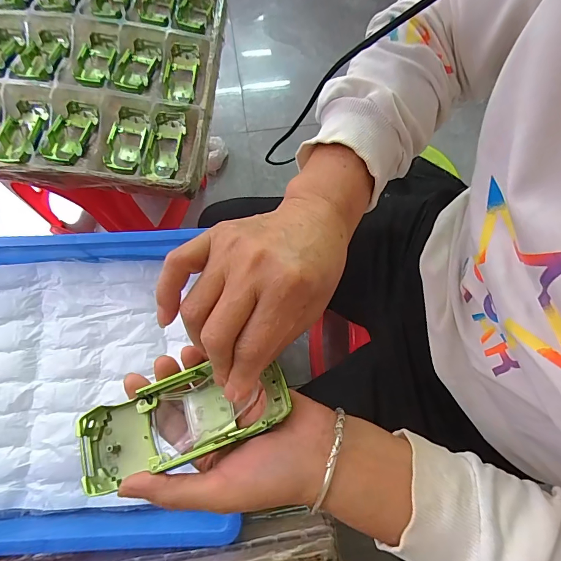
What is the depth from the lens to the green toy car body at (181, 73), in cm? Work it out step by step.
Edge pixels: (185, 44), (176, 102)
Actual span across the line of sight ≈ 10.7 cm
Apparent span = √((185 - 176)² + (102 - 44)²) = 59 px
Focal length ≈ 360 px
Distance from the camera = focal length × actual span / apparent span = 360 × 10.7 / 59 = 65.3 cm
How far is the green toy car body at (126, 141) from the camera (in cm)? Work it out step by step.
Edge pixels: (135, 109), (117, 173)
Actual span across the line of sight ≈ 11.2 cm
Apparent span = √((135 - 117)² + (173 - 109)²) = 66 px
Distance from the camera = focal length × actual span / apparent span = 360 × 11.2 / 66 = 61.1 cm
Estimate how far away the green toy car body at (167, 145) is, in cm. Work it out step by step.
Edge pixels: (173, 112), (159, 179)
Actual span across the line of sight ≈ 11.7 cm
Apparent span = √((173 - 159)² + (179 - 112)²) = 68 px
Distance from the camera = focal length × actual span / apparent span = 360 × 11.7 / 68 = 61.9 cm
